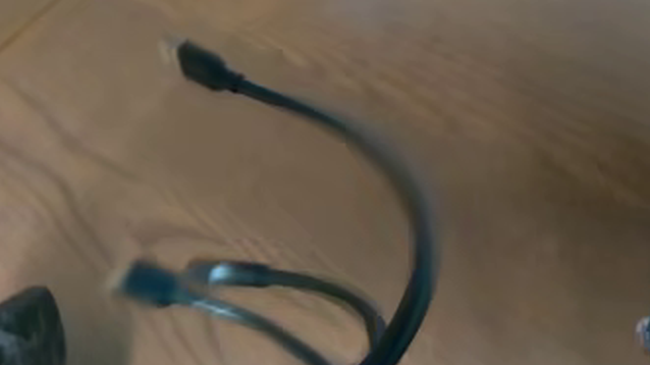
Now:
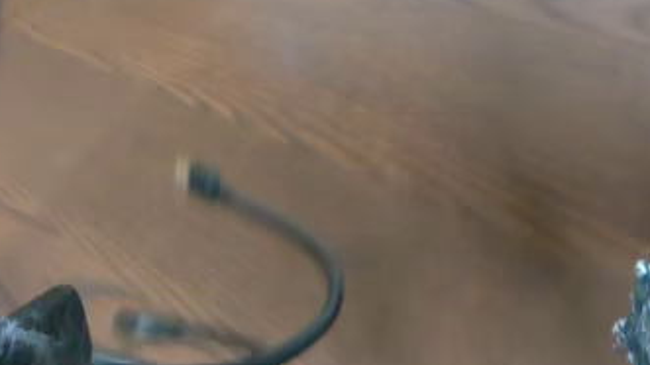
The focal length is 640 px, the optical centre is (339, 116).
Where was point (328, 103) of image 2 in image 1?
[405, 52]
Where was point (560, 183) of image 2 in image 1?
out of view
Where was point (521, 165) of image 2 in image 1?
[608, 118]
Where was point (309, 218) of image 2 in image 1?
[385, 168]
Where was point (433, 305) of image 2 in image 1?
[512, 257]
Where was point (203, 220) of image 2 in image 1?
[279, 168]
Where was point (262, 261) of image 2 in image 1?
[338, 209]
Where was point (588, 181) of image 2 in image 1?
out of view
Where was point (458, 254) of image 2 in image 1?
[540, 207]
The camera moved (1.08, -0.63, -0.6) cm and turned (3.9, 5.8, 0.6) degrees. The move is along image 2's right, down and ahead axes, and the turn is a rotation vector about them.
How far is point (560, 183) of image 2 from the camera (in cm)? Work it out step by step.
Same point in image 1: out of view, so can't triangulate
Depth by eye ≈ 48.3 cm
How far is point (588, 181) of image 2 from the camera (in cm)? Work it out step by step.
Same point in image 1: out of view, so can't triangulate
Depth by eye ≈ 47.8 cm
